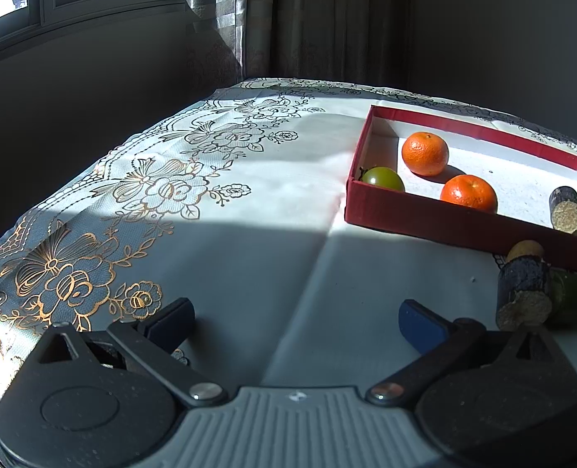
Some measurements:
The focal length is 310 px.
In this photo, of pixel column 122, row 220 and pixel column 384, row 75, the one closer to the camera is pixel column 122, row 220.
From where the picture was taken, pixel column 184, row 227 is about 20.6 cm away.
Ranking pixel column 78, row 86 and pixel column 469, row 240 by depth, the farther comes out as pixel column 78, row 86.
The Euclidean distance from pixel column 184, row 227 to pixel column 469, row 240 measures 19.3 cm.
